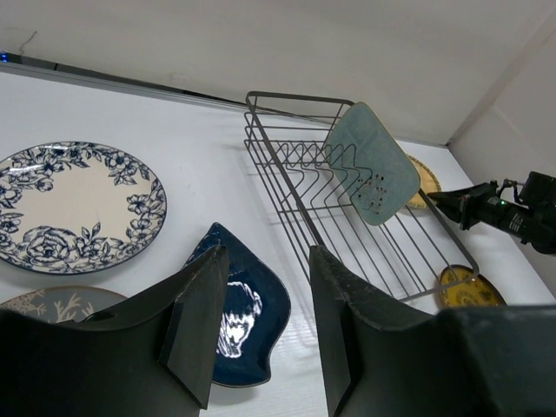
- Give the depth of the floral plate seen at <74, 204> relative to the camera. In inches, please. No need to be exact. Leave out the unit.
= 17
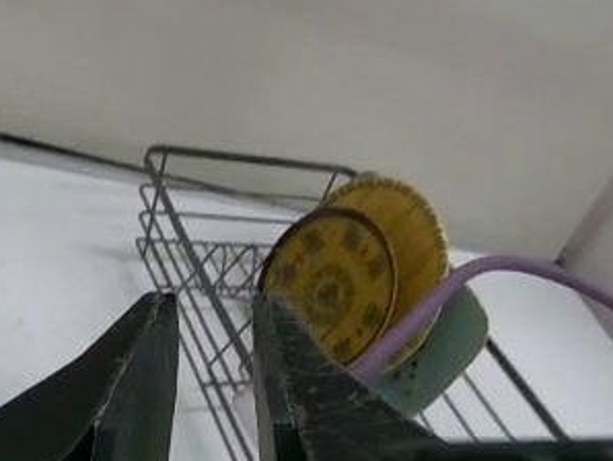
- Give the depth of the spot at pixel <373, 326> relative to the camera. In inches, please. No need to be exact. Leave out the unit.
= 26
